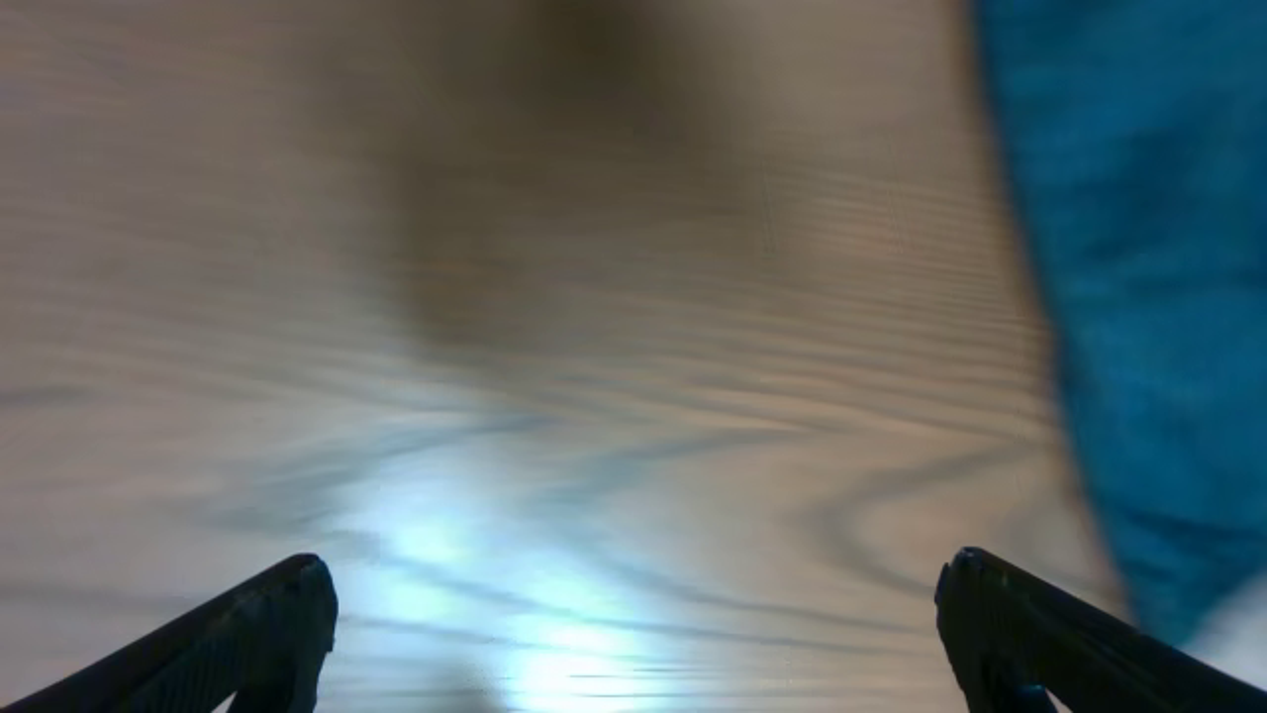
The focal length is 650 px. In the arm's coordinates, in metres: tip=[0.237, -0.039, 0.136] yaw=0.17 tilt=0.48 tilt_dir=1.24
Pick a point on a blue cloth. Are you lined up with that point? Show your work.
Blue cloth: at (1123, 78)
Spot straight below the gripper: (539, 433)
Offset right in the image ~ 0.251 m
Offset up in the image ~ 0.152 m
Image right, in the arm's axes = (cos(yaw), sin(yaw)) = (cos(0.17), sin(0.17)) = (0.986, 0.169)
Image up, in the arm's axes = (-sin(yaw), cos(yaw)) = (-0.169, 0.986)
Move = offset right * image right + offset up * image up = 0.251 * (0.986, 0.169) + 0.152 * (-0.169, 0.986) = (0.222, 0.192) m
New position = tip + move = (0.237, -0.039) + (0.222, 0.192) = (0.459, 0.153) m
Distance to move = sqrt(0.222**2 + 0.192**2) = 0.294 m
Lined up (within 0.02 m)? 0.294 >= 0.02, so no
